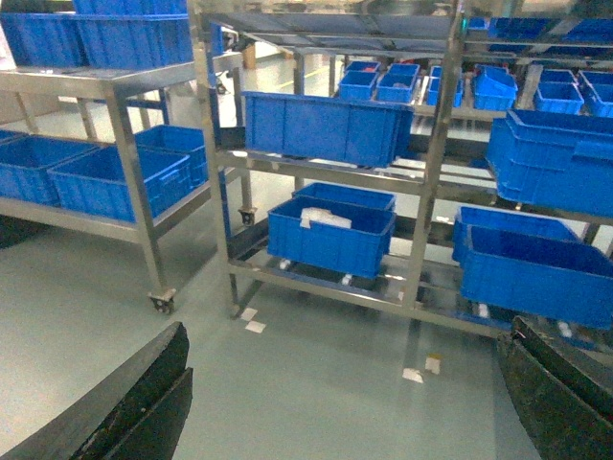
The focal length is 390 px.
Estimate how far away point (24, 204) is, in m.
1.535
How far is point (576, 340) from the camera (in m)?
1.113
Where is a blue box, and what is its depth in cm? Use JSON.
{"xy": [354, 249], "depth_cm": 131.8}
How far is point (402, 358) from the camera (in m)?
1.383
